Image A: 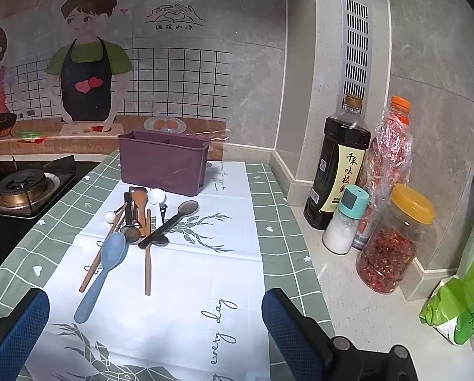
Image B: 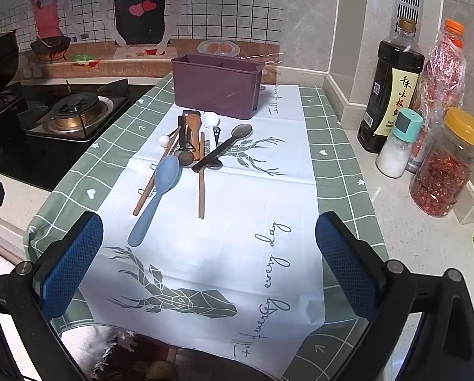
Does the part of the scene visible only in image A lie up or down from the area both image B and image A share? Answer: up
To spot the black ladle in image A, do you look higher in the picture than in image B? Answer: no
